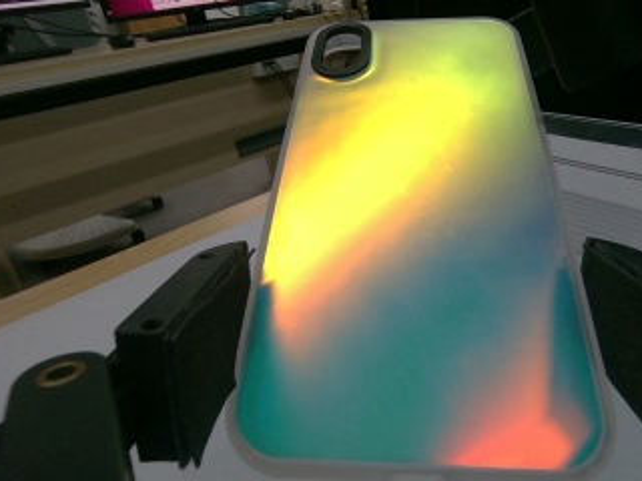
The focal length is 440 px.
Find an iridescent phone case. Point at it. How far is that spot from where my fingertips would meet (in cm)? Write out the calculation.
Where the fingertips would meet: at (407, 269), depth ≈ 11.4 cm
Iridescent phone case: at (420, 365), depth ≈ 7.7 cm
Forward = object depth - fingertip depth = 7.7 - 11.4 = -3.7 cm
Right of the fingertips ≈ -0.1 cm
Down from the fingertips ≈ 1.5 cm
Straight-line distance = √(forward² + right² + down²) = √((-3.7)² + (-0.1)² + 1.5²) = 4.0 cm
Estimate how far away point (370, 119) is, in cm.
11.4
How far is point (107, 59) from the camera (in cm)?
117.2
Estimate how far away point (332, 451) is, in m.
0.071
